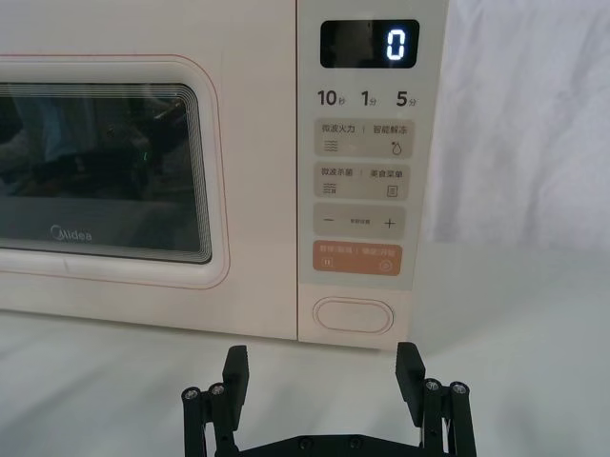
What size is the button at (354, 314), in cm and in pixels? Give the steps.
Physical size ≈ 5.7 cm
Opposite edges: (312, 312), (392, 317)
Size in the image = √((392 − 312)² + (317 − 312)²) = 80 px
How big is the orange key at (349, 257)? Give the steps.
Physical size ≈ 5.8 cm
Opposite edges: (313, 255), (400, 260)
Size in the image = √((400 − 313)² + (260 − 255)²) = 87 px
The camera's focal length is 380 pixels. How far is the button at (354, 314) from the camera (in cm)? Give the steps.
Depth = focal length × physical size ÷ size in the image = 380 × 5.7 ÷ 80 = 27.1 cm
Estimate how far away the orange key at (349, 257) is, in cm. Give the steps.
Depth = focal length × physical size ÷ size in the image = 380 × 5.8 ÷ 87 = 25.3 cm
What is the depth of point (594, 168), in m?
0.49
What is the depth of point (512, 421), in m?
0.24
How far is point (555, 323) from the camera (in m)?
0.33
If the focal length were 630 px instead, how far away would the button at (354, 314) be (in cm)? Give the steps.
Depth = focal length × physical size ÷ size in the image = 630 × 5.7 ÷ 80 = 44.9 cm
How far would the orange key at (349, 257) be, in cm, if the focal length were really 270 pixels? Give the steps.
Depth = focal length × physical size ÷ size in the image = 270 × 5.8 ÷ 87 = 18.0 cm
